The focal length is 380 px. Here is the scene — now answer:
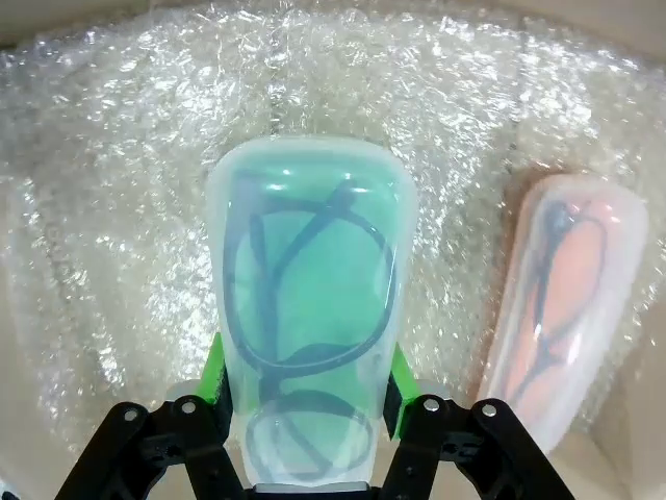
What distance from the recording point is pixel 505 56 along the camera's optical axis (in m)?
0.12

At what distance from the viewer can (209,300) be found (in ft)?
0.54

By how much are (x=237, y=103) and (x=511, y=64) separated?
0.10 metres

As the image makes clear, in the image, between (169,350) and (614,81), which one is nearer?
(614,81)

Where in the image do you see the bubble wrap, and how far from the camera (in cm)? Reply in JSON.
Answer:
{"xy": [126, 208], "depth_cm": 14.6}

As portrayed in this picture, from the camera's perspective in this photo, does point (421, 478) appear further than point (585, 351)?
No

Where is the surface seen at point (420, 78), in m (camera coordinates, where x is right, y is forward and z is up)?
(0.032, 0.124, 0.065)

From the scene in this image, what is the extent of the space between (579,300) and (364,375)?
0.10m

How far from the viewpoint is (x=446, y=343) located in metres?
0.17

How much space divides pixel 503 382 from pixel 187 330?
154mm

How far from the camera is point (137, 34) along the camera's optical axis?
11.0 centimetres

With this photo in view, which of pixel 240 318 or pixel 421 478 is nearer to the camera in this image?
pixel 421 478

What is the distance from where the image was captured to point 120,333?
0.577 feet

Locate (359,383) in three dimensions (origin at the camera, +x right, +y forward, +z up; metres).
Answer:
(0.008, 0.113, -0.040)

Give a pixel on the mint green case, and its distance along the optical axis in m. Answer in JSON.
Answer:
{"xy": [313, 271], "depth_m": 0.103}

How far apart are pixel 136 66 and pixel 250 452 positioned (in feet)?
0.50

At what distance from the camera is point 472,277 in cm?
15.9

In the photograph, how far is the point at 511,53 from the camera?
117 mm

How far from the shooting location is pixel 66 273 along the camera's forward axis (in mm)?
152

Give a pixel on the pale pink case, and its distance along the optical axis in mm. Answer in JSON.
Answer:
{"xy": [567, 302], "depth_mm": 140}
